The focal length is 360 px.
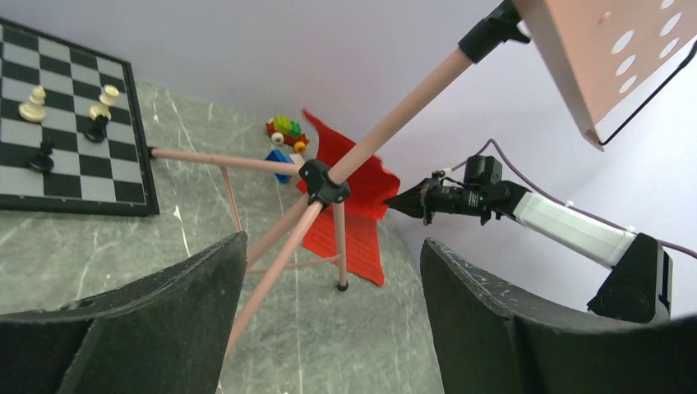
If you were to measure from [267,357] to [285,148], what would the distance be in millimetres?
474

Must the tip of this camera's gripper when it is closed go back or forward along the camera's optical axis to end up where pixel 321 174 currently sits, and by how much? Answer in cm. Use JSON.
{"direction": "forward", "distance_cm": 22.7}

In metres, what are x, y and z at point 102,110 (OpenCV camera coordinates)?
(-0.344, -0.125, 0.493)

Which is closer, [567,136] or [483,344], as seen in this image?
[483,344]

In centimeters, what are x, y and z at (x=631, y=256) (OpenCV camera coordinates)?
(37.8, 7.6, 46.7)

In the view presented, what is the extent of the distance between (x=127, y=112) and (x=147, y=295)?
565 mm

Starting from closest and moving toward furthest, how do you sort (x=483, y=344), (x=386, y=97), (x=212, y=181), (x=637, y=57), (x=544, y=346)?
(x=544, y=346) < (x=483, y=344) < (x=637, y=57) < (x=212, y=181) < (x=386, y=97)

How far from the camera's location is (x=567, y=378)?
55mm

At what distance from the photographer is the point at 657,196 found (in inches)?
26.08

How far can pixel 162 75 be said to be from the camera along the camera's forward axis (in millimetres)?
651

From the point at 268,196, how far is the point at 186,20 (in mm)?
333

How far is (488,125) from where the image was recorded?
2.889 feet

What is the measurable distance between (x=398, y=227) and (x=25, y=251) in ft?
2.59

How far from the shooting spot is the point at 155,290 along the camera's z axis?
8.5 centimetres

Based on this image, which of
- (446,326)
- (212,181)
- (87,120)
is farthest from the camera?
(212,181)

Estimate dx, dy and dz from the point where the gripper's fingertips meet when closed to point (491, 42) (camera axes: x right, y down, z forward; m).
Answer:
(0.120, -0.142, 0.131)

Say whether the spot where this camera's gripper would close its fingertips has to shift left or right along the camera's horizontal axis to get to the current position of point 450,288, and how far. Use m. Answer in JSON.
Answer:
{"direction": "right", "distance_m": 0.036}

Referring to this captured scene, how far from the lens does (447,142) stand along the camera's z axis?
3.106 feet

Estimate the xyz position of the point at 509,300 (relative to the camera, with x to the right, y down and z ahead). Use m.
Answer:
(0.037, 0.023, 0.080)

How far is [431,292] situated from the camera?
12.7 cm

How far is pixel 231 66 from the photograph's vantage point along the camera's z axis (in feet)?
2.28

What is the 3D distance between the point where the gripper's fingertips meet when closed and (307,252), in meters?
0.52

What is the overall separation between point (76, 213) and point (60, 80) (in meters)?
0.21

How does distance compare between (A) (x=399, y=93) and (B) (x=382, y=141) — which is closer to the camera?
(B) (x=382, y=141)

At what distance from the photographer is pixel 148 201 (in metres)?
0.47

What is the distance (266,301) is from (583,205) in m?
0.66

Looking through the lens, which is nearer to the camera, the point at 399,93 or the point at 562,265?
the point at 562,265
